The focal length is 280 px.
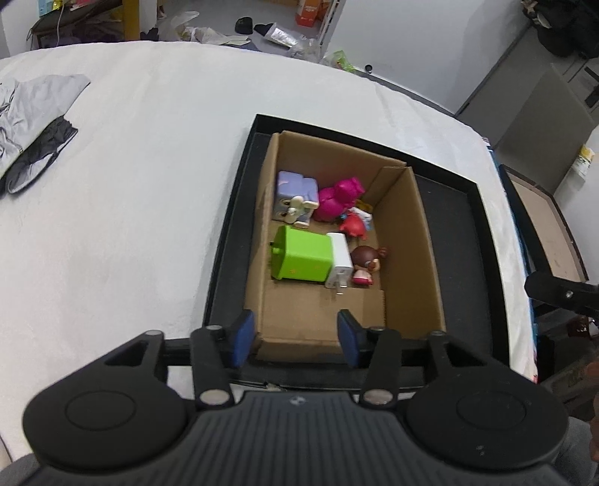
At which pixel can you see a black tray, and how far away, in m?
(457,243), 0.391 m

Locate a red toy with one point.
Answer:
[354, 224]

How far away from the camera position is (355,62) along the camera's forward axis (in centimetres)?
124.5

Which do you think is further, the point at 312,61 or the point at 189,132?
the point at 312,61

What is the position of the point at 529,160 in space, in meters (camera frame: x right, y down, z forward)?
(0.727, -0.283, 0.616)

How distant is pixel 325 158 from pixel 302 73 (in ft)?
1.07

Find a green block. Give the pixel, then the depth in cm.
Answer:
(303, 258), 24.8 cm

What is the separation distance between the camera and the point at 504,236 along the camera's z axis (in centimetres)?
43.3

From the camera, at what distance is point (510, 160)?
63.0 cm

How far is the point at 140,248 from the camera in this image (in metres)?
0.27

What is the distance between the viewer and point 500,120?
1.04m

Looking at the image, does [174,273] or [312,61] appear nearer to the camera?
[174,273]

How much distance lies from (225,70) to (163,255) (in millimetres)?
384

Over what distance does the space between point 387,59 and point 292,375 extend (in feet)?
5.13

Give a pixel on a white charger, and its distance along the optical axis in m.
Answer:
[340,262], 0.261 m

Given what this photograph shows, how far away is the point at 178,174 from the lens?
320 mm

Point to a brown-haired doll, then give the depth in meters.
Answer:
(369, 260), 0.285 meters

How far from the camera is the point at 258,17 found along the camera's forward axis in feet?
4.84

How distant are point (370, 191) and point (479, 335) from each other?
26.5 cm

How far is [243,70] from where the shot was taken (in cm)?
44.7

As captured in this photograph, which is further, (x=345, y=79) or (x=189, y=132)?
(x=345, y=79)

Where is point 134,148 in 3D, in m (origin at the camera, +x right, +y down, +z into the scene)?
(-0.226, -0.142, 0.322)

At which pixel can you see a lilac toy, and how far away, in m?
(294, 194), 0.278 m
